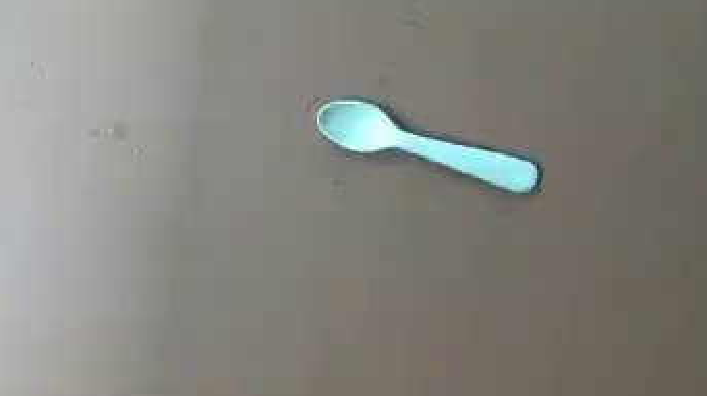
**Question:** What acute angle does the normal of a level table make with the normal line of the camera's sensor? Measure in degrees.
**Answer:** 10 degrees

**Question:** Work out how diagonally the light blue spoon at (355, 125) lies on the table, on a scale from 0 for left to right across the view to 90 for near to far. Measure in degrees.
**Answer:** 15 degrees

